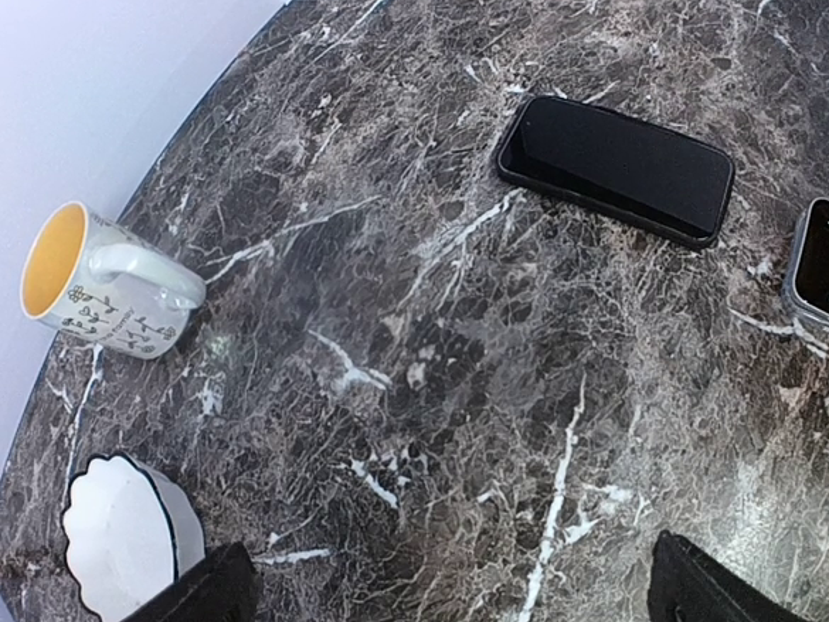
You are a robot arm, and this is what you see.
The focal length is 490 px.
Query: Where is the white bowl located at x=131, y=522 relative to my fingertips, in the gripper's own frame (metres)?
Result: 0.244 m to the left, 0.179 m down, 0.147 m forward
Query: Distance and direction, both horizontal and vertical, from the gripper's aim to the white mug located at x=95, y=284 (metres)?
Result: 0.223 m to the left, 0.004 m up
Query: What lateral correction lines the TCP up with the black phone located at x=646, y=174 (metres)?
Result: 0.125 m to the right
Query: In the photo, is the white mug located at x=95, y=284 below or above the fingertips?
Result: Above
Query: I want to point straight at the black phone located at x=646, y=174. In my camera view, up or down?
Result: Up
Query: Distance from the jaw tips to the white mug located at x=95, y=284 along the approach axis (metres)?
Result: 0.178 m
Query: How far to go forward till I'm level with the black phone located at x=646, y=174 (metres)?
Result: 0.228 m
